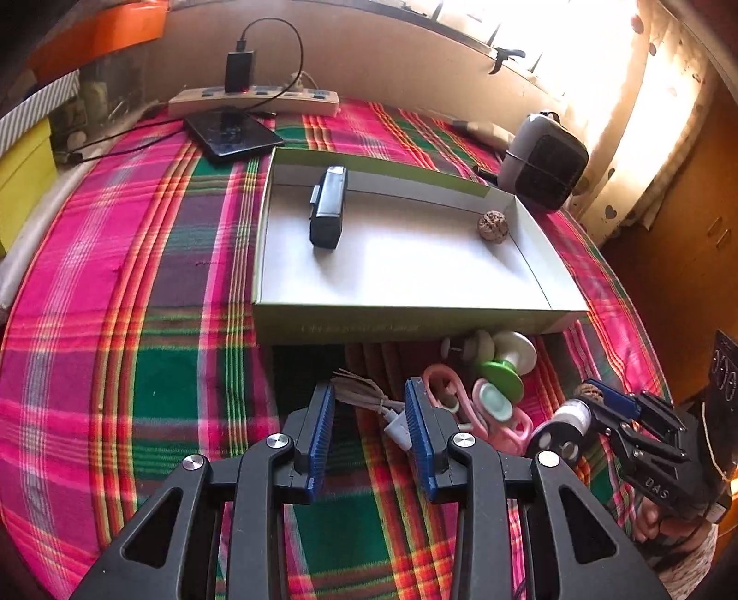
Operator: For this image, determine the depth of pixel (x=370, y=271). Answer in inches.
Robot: 7.1 in
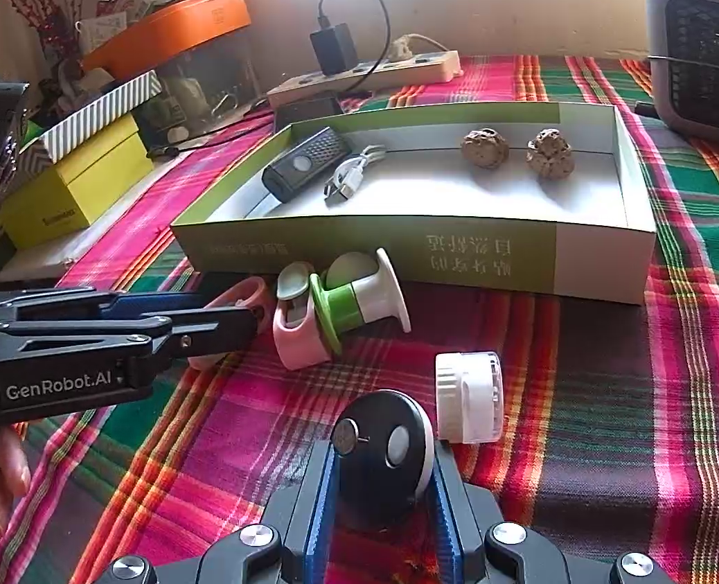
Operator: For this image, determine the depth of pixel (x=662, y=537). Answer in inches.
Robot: 3.2 in
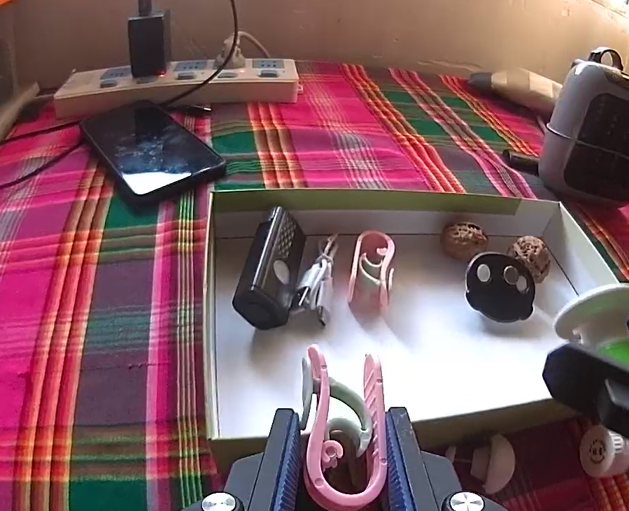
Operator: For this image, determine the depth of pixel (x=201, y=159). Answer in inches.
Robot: 12.2 in
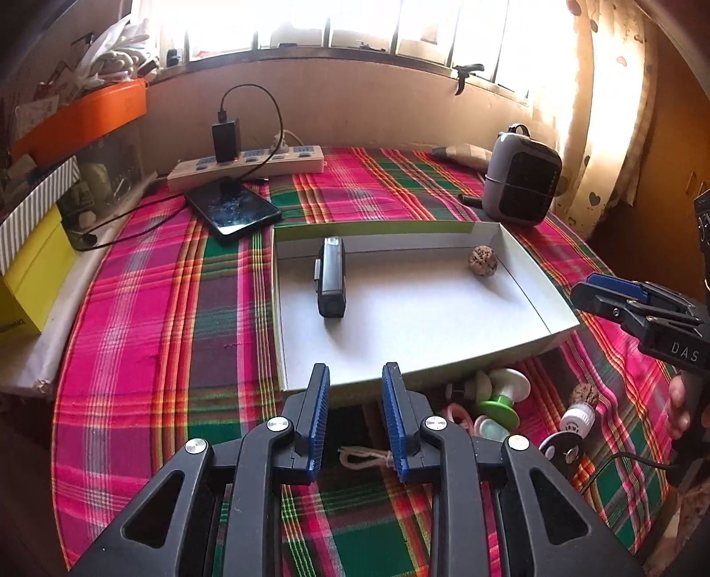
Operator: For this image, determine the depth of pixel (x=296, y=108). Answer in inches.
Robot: 17.2 in
